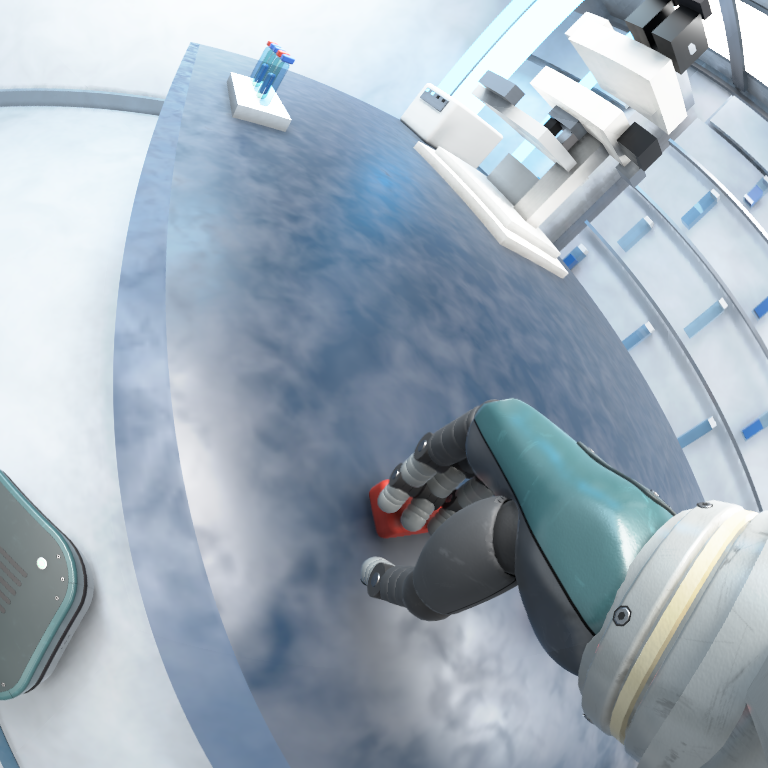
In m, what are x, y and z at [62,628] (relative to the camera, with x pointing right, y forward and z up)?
(-0.571, 0.356, -0.434)

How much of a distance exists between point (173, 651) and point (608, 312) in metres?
2.664

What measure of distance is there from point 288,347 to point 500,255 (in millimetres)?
627

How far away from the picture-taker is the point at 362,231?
1.393ft

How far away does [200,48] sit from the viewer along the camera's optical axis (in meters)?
0.680

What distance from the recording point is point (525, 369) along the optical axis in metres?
0.463

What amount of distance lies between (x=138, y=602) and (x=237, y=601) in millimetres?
786

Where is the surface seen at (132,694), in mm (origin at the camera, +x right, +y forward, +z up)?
(-561, 455, -692)

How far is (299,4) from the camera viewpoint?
146.7 centimetres

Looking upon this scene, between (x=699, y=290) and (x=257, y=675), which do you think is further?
(x=699, y=290)

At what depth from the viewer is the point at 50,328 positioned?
0.780m

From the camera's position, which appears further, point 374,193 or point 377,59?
point 377,59

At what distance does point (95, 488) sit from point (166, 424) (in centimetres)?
82.1

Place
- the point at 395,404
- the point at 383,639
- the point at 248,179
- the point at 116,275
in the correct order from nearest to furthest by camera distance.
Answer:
the point at 383,639 → the point at 395,404 → the point at 248,179 → the point at 116,275

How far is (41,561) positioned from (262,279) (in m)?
0.638

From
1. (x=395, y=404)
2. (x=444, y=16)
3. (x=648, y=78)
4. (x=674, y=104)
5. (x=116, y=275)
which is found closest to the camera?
(x=395, y=404)

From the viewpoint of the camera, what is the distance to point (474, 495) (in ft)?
0.610

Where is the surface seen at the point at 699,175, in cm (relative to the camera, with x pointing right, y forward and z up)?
(207.6, 146.2, 137.2)

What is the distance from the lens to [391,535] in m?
0.201

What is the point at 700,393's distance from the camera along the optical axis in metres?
1.653

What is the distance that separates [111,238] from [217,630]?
5.047ft

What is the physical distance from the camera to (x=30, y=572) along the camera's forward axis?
0.350 meters

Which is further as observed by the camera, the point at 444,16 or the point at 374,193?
the point at 444,16
